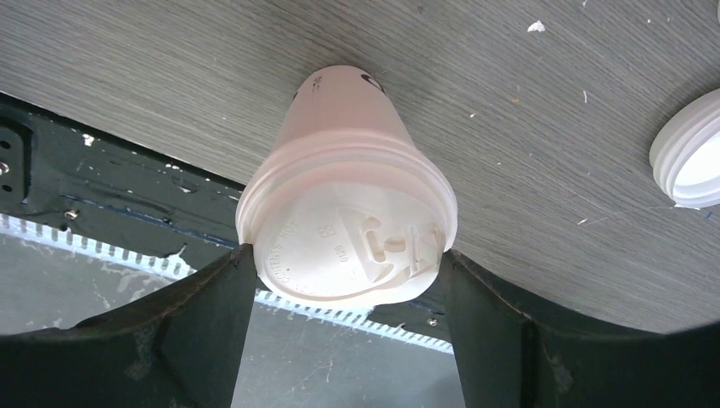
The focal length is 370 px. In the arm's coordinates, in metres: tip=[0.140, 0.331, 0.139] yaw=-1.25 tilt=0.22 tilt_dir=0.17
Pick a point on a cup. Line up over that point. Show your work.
Cup: pixel (345, 216)
Going straight down, the gripper lands at: (348, 253)
Gap right in the picture ~ -0.001 m
Gap up in the picture ~ 0.022 m
Picture right, in the arm's axes = (cos(yaw), sin(yaw)) = (cos(-1.25), sin(-1.25)) = (0.315, -0.949)
Picture up, in the arm's axes = (-sin(yaw), cos(yaw)) = (0.949, 0.315)
Move = gap right * picture right + gap up * picture up = -0.001 * (0.315, -0.949) + 0.022 * (0.949, 0.315) = (0.021, 0.008) m
New position = tip + move = (0.140, 0.331) + (0.021, 0.008) = (0.161, 0.339) m
Length of the move = sqrt(0.021**2 + 0.008**2) = 0.022 m
Lined up already (within 0.02 m)? 0.022 >= 0.02, so no
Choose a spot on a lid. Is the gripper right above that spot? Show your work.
Lid: pixel (686, 144)
Going straight down, the gripper lands at: (348, 253)
Gap right in the picture ~ 0.227 m
Gap up in the picture ~ -0.007 m (as if seen from straight overhead; perspective puts the point's pixel above the landing spot)
Picture right, in the arm's axes = (cos(yaw), sin(yaw)) = (cos(-1.25), sin(-1.25)) = (0.315, -0.949)
Picture up, in the arm's axes = (-sin(yaw), cos(yaw)) = (0.949, 0.315)
Move = gap right * picture right + gap up * picture up = 0.227 * (0.315, -0.949) + (-0.007) * (0.949, 0.315) = (0.065, -0.218) m
New position = tip + move = (0.140, 0.331) + (0.065, -0.218) = (0.205, 0.113) m
Length of the move = sqrt(0.065**2 + (-0.218)**2) = 0.227 m
Lined up (within 0.02 m)? 0.227 >= 0.02, so no
